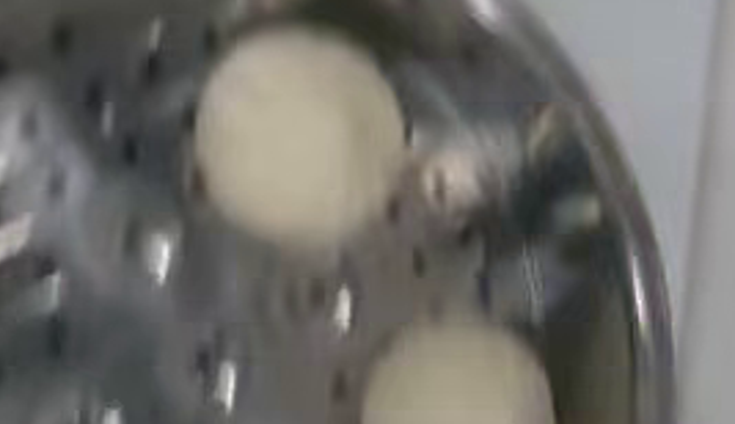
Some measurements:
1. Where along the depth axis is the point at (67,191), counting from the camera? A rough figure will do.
32 cm
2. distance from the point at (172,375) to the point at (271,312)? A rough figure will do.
4 cm
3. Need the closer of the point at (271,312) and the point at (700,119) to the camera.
the point at (271,312)
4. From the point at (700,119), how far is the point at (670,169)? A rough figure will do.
5 cm
